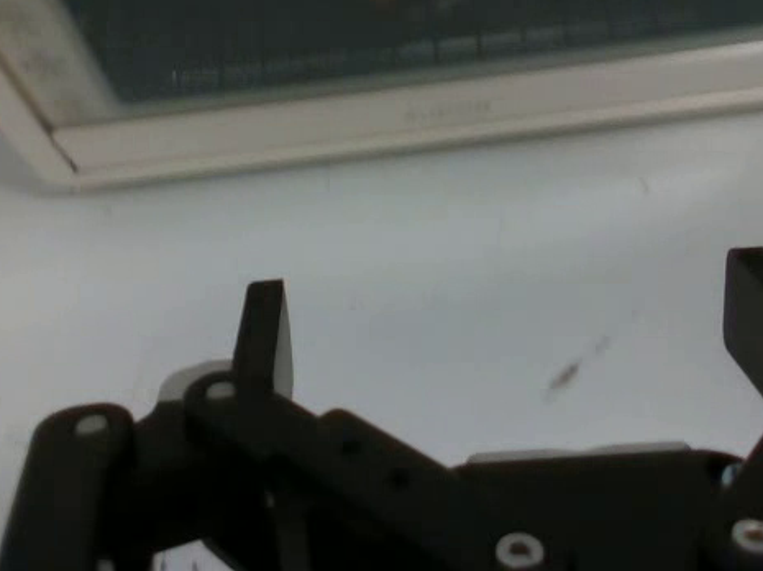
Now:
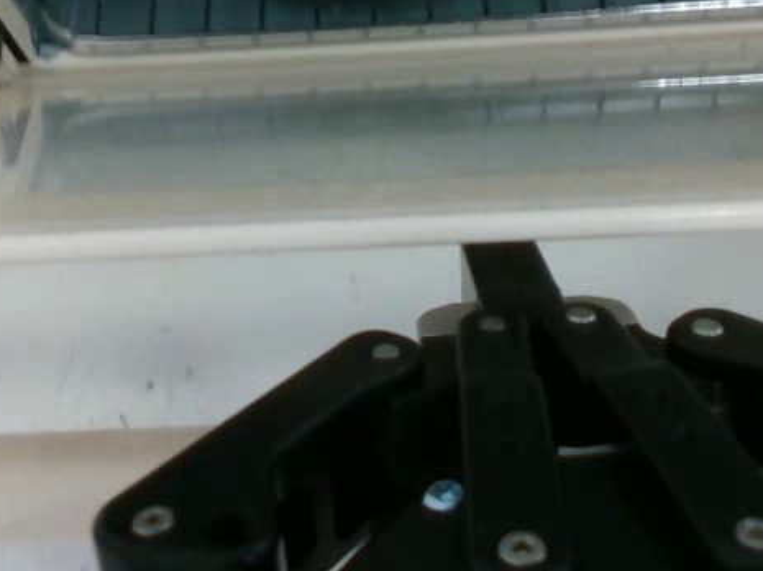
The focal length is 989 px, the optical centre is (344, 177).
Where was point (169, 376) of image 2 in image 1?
hidden
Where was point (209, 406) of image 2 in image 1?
hidden
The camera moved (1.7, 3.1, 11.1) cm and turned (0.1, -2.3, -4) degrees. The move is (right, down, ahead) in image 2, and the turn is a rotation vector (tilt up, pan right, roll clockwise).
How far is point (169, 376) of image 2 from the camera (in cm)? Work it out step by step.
Same point in image 1: hidden, so can't triangulate
Depth ≈ 39.3 cm
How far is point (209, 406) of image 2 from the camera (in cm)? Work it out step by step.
Same point in image 1: hidden, so can't triangulate
Depth ≈ 38.6 cm
